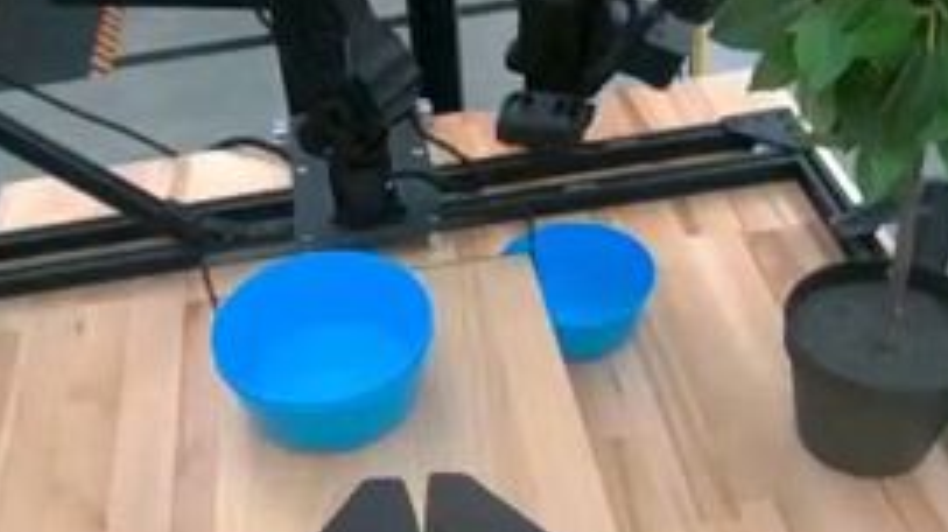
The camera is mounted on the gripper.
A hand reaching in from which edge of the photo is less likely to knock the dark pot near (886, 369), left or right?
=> left
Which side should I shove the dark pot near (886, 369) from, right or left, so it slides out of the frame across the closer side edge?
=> left
